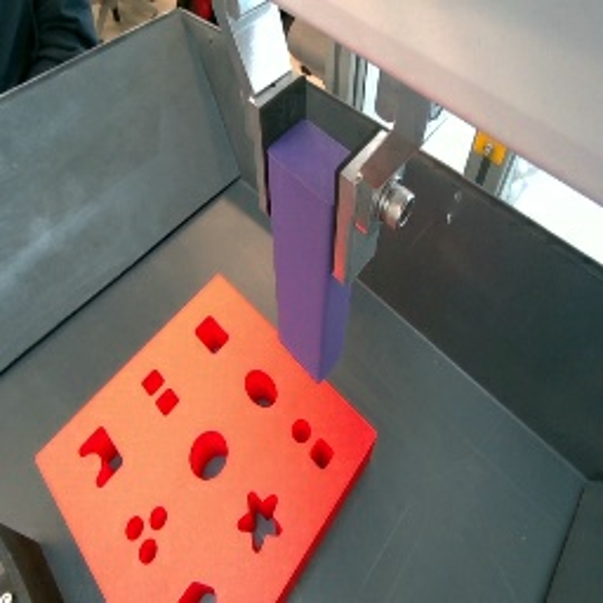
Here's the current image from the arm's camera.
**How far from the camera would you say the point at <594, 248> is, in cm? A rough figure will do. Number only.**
47

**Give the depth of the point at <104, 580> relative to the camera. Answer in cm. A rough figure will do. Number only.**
29

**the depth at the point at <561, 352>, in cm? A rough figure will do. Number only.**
34

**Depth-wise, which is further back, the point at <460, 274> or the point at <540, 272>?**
point at <460, 274>

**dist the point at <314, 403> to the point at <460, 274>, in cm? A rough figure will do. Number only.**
19

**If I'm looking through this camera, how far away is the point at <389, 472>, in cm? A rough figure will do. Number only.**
37

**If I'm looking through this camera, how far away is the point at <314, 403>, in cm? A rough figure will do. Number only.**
36

